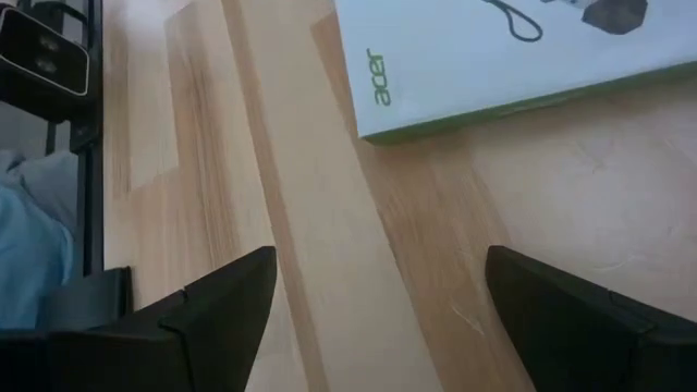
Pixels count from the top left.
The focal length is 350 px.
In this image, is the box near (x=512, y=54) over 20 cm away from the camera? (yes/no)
no
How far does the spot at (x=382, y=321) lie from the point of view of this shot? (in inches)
5 in
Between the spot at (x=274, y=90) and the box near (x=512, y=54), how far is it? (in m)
0.11 m
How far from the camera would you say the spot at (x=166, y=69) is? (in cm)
21 cm
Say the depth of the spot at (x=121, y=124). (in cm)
21 cm
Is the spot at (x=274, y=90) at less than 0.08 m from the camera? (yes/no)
no
